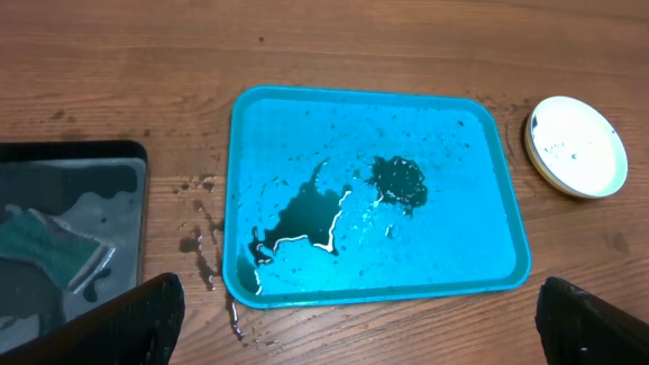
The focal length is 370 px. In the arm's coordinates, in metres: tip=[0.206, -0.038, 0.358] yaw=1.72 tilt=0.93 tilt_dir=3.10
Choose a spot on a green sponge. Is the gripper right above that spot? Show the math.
Green sponge: at (51, 246)
Where the gripper would land: (278, 326)
Error right in the image ~ -0.251 m
Error up in the image ~ 0.073 m
Image right, in the arm's axes = (cos(yaw), sin(yaw)) = (cos(1.72), sin(1.72)) = (-0.149, 0.989)
Image up, in the arm's axes = (-sin(yaw), cos(yaw)) = (-0.989, -0.149)
Move = error right * image right + error up * image up = -0.251 * (-0.149, 0.989) + 0.073 * (-0.989, -0.149) = (-0.035, -0.259) m
Goal = tip + move = (0.206, -0.038) + (-0.035, -0.259) = (0.171, -0.297) m
Distance to move = sqrt((-0.035)**2 + (-0.259)**2) = 0.261 m
Lined up (within 0.02 m)? 0.261 >= 0.02, so no
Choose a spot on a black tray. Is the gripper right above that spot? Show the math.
Black tray: at (140, 188)
Where the gripper would land: (278, 326)
Error right in the image ~ -0.181 m
Error up in the image ~ 0.150 m
Image right, in the arm's axes = (cos(yaw), sin(yaw)) = (cos(1.72), sin(1.72)) = (-0.149, 0.989)
Image up, in the arm's axes = (-sin(yaw), cos(yaw)) = (-0.989, -0.149)
Move = error right * image right + error up * image up = -0.181 * (-0.149, 0.989) + 0.150 * (-0.989, -0.149) = (-0.121, -0.201) m
Goal = tip + move = (0.206, -0.038) + (-0.121, -0.201) = (0.085, -0.239) m
Distance to move = sqrt((-0.121)**2 + (-0.201)**2) = 0.235 m
Lined up (within 0.02 m)? 0.235 >= 0.02, so no
